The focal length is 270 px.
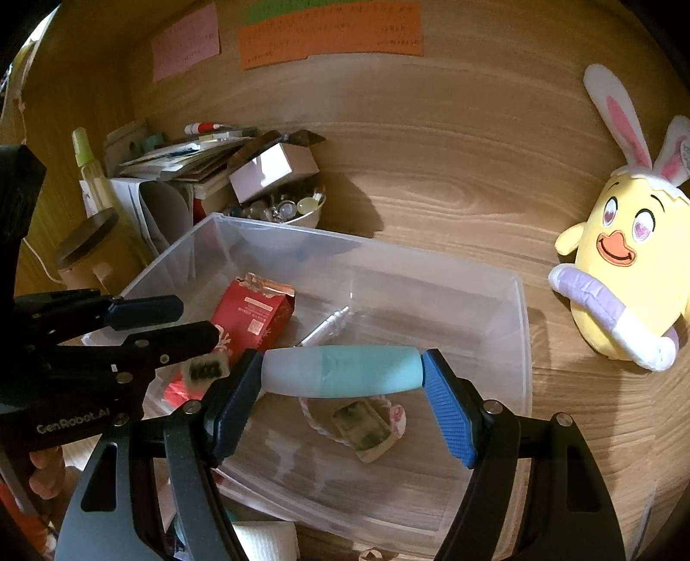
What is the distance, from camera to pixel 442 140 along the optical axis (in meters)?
0.23

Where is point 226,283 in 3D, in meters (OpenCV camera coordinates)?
(-0.110, -0.003, 0.242)

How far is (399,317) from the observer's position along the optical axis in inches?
8.37

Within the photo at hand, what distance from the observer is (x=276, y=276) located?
24.0 cm

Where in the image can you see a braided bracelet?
[311, 414]

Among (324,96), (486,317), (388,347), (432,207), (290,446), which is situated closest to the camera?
(388,347)

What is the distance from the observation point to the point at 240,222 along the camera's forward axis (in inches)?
8.19

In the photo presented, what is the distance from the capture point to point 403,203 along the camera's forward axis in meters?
0.29

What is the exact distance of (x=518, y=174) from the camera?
21.5 cm

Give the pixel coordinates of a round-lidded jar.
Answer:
(86, 246)

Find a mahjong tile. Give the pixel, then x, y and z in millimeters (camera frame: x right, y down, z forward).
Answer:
[205,370], at (-91, 57, 158)

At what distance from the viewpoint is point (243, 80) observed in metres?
0.23

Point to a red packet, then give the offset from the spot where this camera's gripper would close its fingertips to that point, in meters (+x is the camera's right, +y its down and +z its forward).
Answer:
(255, 319), offset (-0.066, -0.011, 0.065)

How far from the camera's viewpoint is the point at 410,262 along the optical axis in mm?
172

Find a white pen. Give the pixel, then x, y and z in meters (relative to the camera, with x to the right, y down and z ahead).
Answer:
(328, 326), at (-0.009, 0.031, 0.204)

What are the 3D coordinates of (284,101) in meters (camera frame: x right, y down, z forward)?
(-0.063, -0.211, 0.246)

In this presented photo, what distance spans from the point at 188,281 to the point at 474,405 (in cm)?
22.5

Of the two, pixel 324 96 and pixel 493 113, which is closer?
pixel 493 113

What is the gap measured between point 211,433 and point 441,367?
86 mm

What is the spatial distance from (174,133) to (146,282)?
0.29 meters

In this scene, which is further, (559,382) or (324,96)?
(324,96)

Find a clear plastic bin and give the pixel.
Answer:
[524, 345]

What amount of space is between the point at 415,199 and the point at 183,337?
26.4 centimetres
